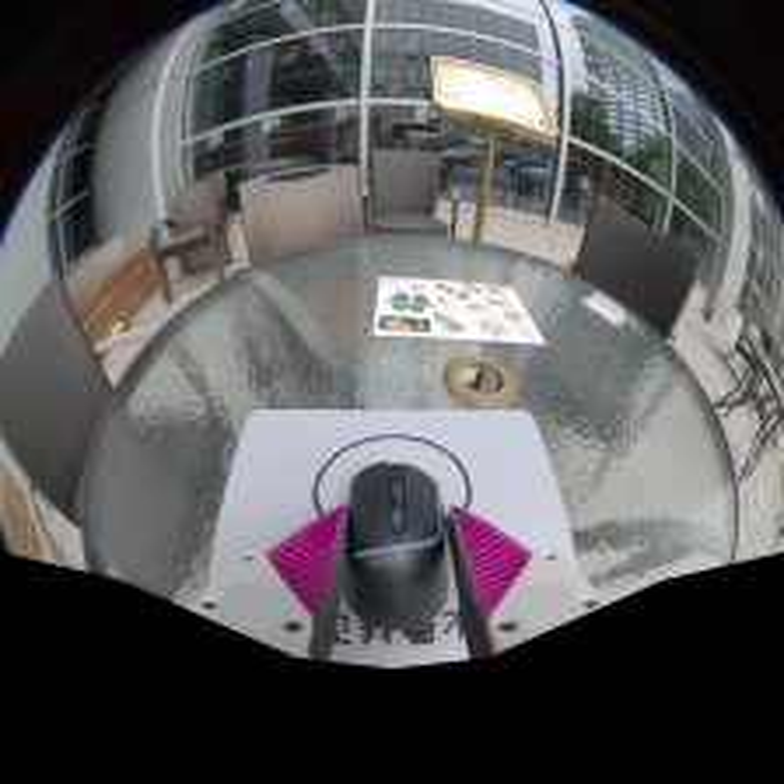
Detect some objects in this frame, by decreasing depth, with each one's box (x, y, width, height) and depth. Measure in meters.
- brown wicker chair: [371, 150, 87, 88], 1.907 m
- brown wicker chair: [150, 172, 78, 132], 1.855 m
- brown wicker chair: [238, 164, 130, 102], 1.001 m
- sticker sheet: [374, 276, 172, 70], 0.397 m
- round tan ring: [444, 354, 74, 56], 0.308 m
- white mouse pad: [210, 410, 368, 255], 0.232 m

